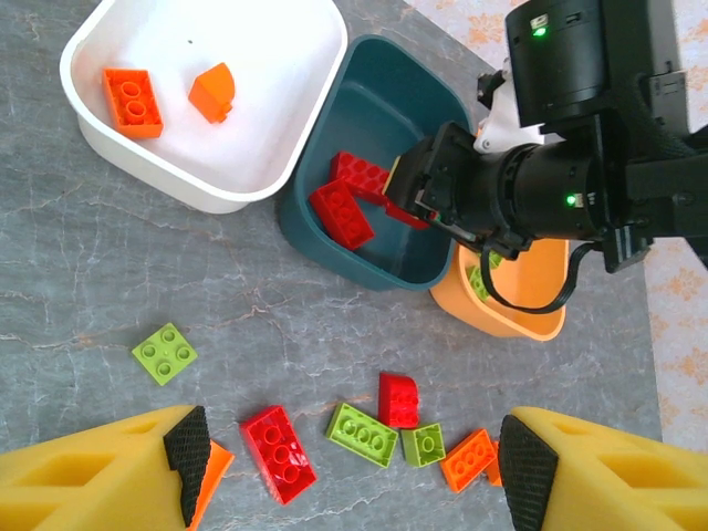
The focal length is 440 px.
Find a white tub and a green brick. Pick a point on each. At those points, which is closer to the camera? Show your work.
White tub: pixel (281, 47), depth ≈ 42.9 cm
Green brick: pixel (352, 428), depth ≈ 37.1 cm
Comparison: 37.1 < 42.9
Closer: green brick
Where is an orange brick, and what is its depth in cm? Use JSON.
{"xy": [462, 465], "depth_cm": 42.1}
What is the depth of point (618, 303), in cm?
67.3
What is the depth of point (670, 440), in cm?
67.2
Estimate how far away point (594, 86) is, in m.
0.20
